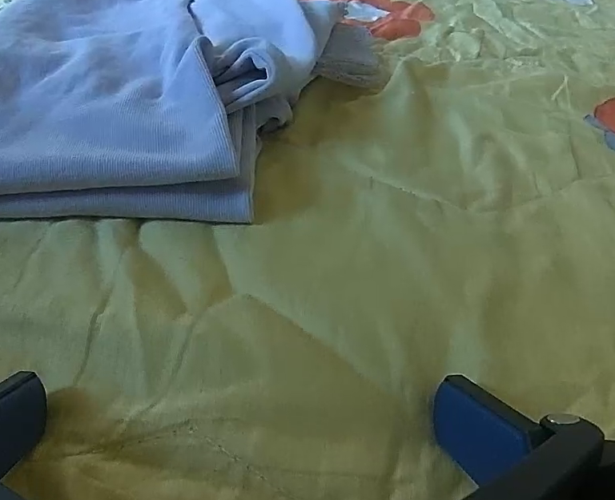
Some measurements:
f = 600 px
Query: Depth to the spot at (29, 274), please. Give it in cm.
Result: approximately 17.5 centimetres
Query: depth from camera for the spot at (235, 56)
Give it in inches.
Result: approximately 9.4 inches
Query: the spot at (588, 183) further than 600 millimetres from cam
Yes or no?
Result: no
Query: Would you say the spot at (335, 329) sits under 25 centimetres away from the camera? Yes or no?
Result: yes
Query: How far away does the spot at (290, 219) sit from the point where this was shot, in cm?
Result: approximately 20.5 centimetres
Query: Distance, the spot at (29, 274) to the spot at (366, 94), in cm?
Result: approximately 18.0 centimetres
